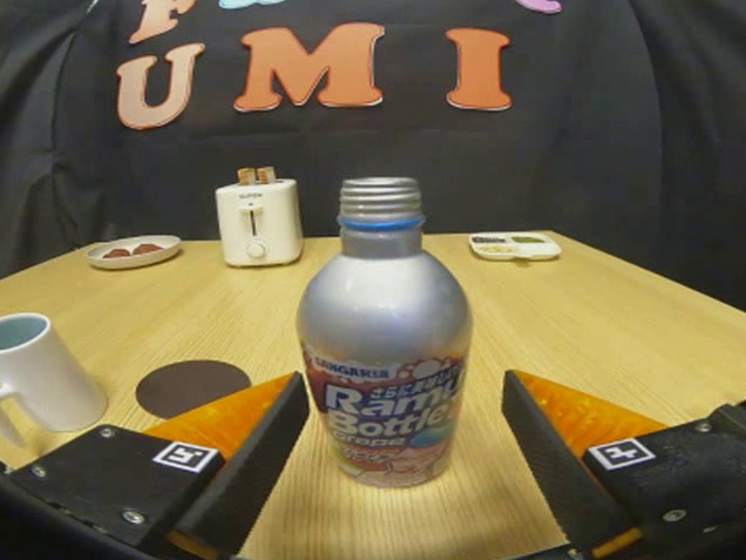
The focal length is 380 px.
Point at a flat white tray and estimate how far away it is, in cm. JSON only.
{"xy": [514, 247], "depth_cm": 69.3}
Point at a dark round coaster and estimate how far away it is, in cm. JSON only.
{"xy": [188, 385], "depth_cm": 26.5}
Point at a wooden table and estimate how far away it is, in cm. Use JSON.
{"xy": [631, 326], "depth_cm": 35.5}
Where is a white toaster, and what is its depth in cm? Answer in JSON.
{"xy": [258, 221], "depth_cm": 66.5}
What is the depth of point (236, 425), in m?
0.099
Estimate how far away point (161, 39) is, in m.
0.791
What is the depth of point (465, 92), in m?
0.841
